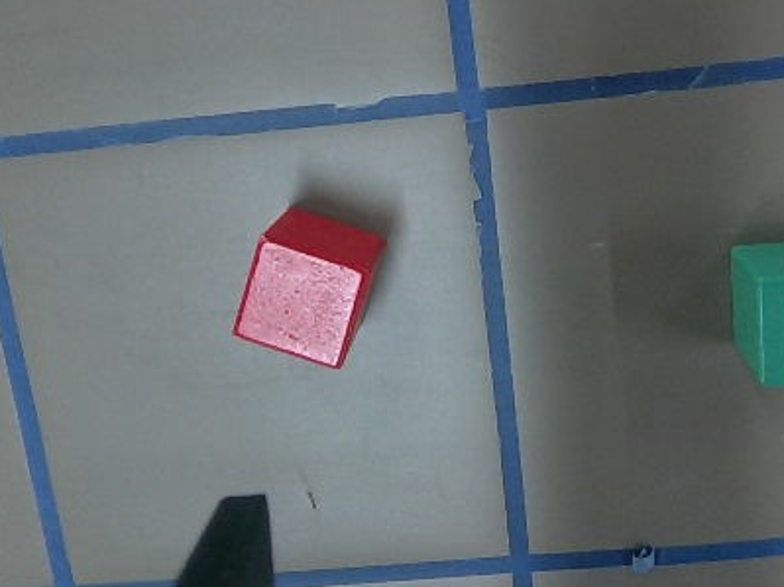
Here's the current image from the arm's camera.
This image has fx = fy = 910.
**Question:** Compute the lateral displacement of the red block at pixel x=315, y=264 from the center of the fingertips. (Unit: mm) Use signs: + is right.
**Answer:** -79

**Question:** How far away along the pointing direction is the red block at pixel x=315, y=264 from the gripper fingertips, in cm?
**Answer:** 21.9

